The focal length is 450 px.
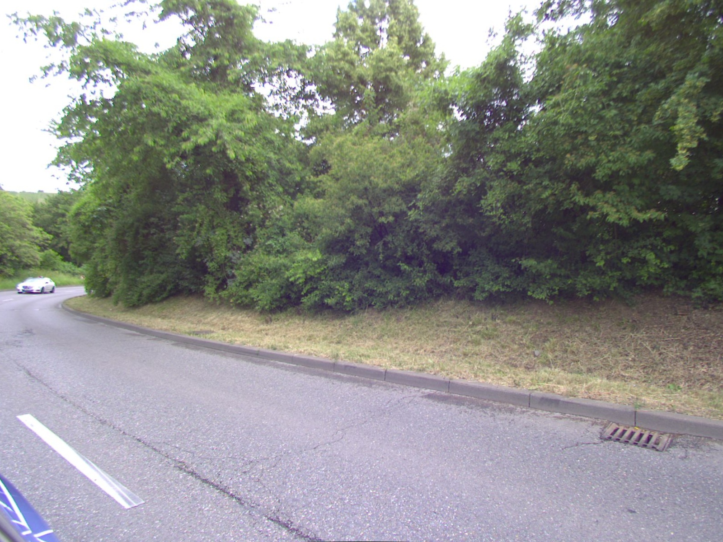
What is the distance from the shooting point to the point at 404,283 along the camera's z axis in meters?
9.04

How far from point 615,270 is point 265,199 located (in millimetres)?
9331

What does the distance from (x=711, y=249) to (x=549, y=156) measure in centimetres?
260

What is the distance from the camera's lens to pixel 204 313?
1397 cm

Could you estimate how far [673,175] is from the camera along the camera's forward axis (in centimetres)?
614

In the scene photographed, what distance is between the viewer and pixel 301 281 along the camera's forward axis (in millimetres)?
10786

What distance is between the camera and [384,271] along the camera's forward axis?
9636mm

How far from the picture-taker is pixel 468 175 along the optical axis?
795 centimetres

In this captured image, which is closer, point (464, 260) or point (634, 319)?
point (634, 319)

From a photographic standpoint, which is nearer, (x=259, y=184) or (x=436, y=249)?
(x=436, y=249)

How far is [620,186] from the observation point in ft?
19.4

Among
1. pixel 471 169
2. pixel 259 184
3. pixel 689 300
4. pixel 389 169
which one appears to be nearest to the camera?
pixel 689 300

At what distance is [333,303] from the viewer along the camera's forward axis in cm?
971

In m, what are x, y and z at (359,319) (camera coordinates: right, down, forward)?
(-0.05, 0.98, 9.41)

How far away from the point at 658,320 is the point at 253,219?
9.95 m

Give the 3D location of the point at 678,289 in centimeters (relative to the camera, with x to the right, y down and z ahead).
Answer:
(457, 26, 647)

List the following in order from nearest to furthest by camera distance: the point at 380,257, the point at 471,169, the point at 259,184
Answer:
the point at 471,169 < the point at 380,257 < the point at 259,184

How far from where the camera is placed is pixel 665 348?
227 inches

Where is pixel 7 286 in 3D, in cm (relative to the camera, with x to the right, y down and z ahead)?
(-3391, 146, 4342)

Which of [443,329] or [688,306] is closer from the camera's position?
[688,306]

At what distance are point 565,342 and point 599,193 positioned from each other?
2.11 m

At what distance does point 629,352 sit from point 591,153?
101 inches

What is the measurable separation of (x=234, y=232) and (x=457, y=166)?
752cm
